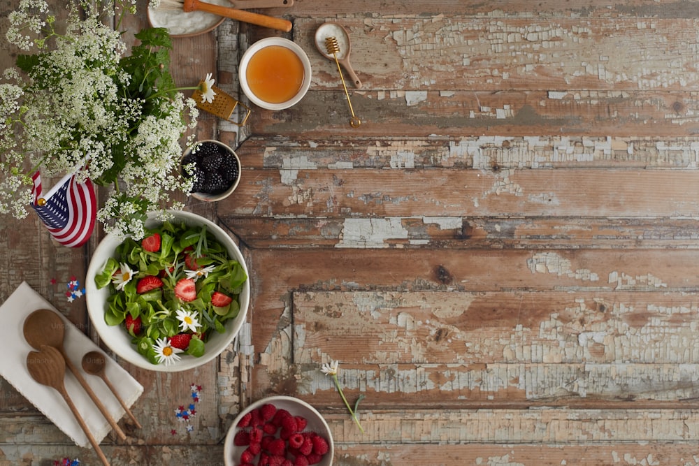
Estimate the camera's range to the wooden spoon @ (54, 338).
A) 0.999m
B) 2.060m
Answer: A) 0.999m
How far does the camera sit from the gold metal honey stick?
A) 1.013m
B) 3.573m
C) 1.903m
Answer: A) 1.013m
Estimate depth: the small bowl of blackberry @ (212, 170).
A) 0.272m
B) 0.144m
C) 0.968m
D) 0.513m
Answer: C) 0.968m
From the white bowl of salad @ (169, 293), how far is point (405, 159)?
A) 0.359m
B) 0.564m
C) 0.145m
D) 0.229m
Answer: A) 0.359m
Give me the depth of the white ceramic bowl @ (119, 331).
A) 0.957m
B) 0.676m
C) 1.357m
Answer: A) 0.957m
Estimate how far from the lens the white bowl of salad @ (169, 293) is.
A) 0.451m
B) 0.100m
C) 0.959m
D) 0.212m
Answer: C) 0.959m
what is distance of point (405, 159) to the camera
A) 0.534m
B) 1.035m
Answer: B) 1.035m
